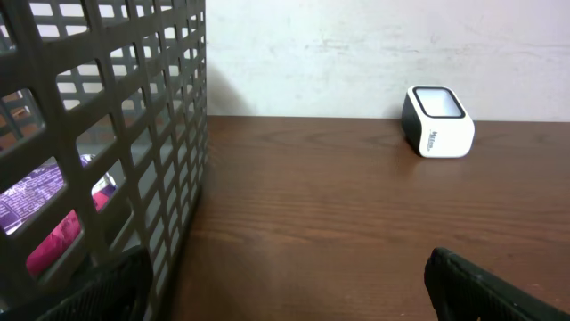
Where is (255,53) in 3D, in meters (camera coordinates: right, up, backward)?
(-0.058, 0.199, -0.531)

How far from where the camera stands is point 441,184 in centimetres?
42.0

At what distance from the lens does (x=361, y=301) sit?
265mm

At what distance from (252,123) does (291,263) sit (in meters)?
0.338

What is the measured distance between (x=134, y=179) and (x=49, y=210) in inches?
2.64

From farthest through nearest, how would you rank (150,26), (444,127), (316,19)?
(316,19)
(444,127)
(150,26)

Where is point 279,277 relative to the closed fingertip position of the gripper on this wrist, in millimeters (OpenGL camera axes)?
(-7, -81, -188)

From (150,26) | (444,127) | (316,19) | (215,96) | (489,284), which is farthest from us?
(215,96)

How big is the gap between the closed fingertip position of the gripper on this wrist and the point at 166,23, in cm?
18.6

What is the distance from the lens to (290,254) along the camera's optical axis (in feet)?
1.011

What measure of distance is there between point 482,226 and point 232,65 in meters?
0.468

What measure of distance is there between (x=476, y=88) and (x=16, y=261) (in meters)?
0.700

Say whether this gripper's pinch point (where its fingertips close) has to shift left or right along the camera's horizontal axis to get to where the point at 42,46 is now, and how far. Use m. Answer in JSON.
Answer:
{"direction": "left", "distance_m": 0.080}

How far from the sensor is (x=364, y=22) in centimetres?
50.7

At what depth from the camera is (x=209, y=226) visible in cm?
34.1

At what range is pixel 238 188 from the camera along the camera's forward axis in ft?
1.315

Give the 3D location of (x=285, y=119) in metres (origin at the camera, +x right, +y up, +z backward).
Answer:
(-0.003, 0.084, -0.591)

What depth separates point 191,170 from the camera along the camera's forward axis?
0.317m

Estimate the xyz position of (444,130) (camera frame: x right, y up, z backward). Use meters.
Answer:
(0.252, 0.049, -0.458)

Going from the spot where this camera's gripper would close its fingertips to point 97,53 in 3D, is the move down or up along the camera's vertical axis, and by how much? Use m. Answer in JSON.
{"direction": "up", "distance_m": 0.079}

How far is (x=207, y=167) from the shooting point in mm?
444

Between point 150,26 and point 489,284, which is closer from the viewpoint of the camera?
point 489,284

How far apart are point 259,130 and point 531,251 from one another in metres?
0.428

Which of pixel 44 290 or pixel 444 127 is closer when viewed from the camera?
pixel 44 290

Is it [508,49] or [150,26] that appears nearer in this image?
[150,26]

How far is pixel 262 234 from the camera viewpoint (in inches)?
13.01

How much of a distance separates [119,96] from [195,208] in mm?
246
